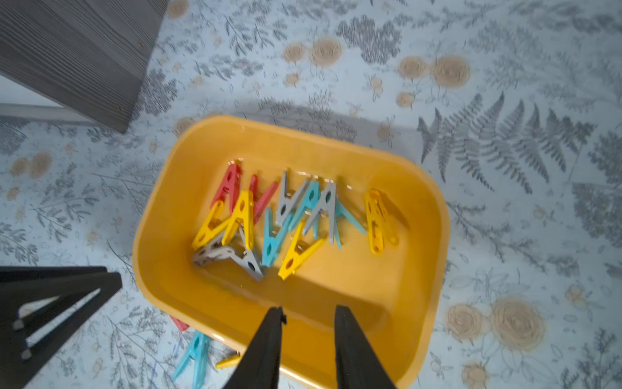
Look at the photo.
In standard pixel coordinates, does the clothespins seen at (269,222) have a smaller x-coordinate than the yellow clothespin seen at (374,222)?
1. no 2. yes
2
Suppose the yellow clothespin seen at (374,222) got nudged directly toward the clothespins seen at (269,222). Would it move to the left or right in the image?
1. left 2. right
1
